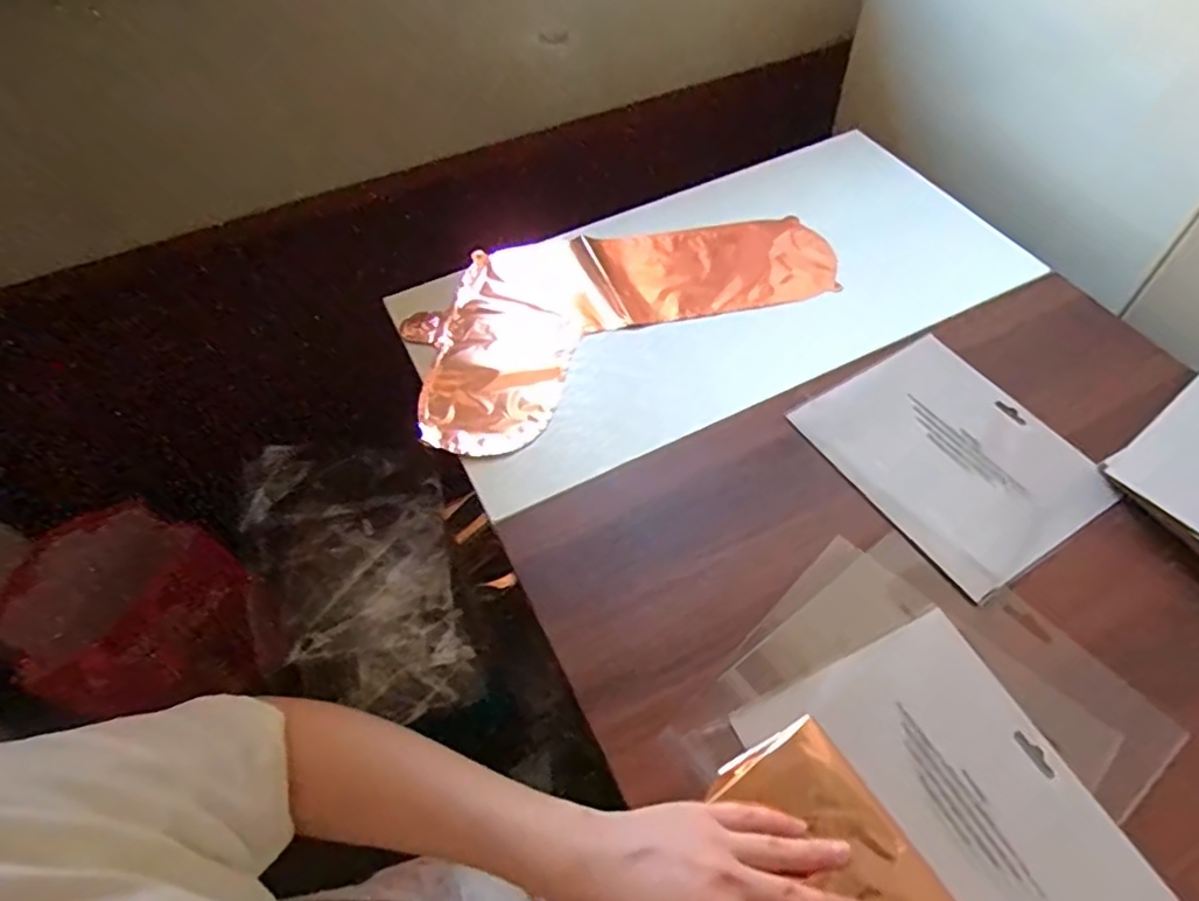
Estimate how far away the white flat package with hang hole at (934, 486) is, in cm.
53.7
